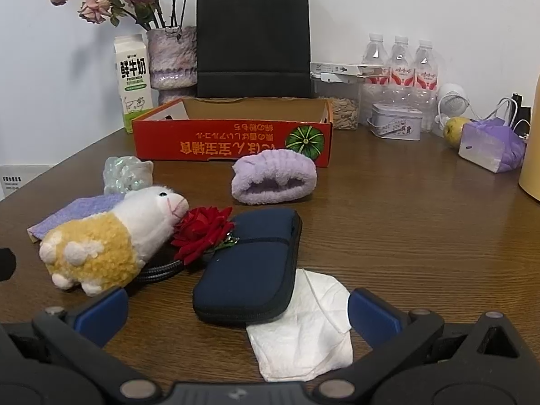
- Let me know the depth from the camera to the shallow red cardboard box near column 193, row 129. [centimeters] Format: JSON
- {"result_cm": 51.4}
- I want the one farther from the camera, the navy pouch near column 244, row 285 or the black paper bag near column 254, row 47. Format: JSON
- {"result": "black paper bag"}
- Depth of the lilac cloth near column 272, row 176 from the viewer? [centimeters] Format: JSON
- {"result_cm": 37.2}
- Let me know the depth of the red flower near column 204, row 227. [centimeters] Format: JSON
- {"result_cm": 27.1}
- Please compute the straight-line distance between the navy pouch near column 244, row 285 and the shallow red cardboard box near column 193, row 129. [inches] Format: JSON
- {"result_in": 13.5}
